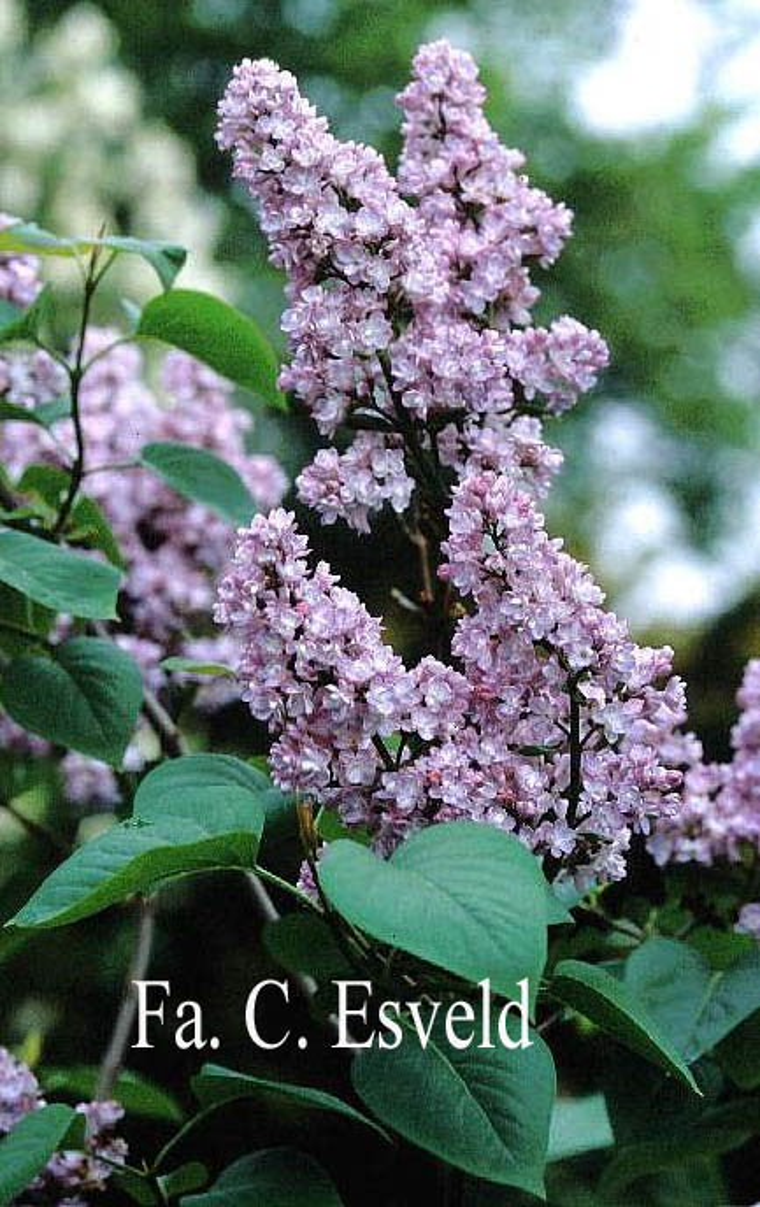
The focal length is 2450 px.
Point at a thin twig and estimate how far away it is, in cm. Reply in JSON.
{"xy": [74, 397], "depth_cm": 115.6}
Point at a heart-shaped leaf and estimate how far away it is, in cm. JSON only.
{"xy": [448, 900], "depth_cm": 79.0}
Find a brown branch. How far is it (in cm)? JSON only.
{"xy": [129, 1000], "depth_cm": 124.7}
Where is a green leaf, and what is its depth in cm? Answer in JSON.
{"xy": [160, 839], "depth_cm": 84.3}
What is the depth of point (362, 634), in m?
0.853
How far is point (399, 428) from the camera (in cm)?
95.3
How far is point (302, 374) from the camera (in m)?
0.948
